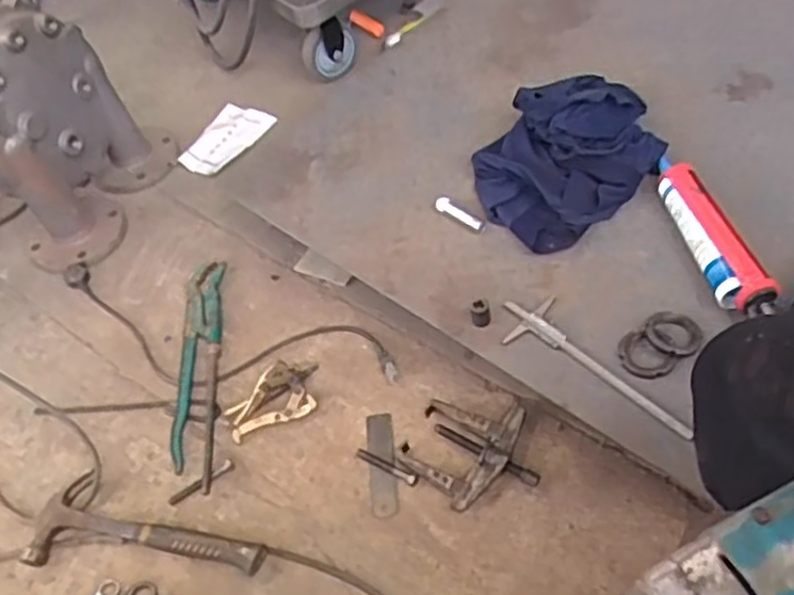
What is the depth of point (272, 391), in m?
1.038
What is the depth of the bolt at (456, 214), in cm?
110.4
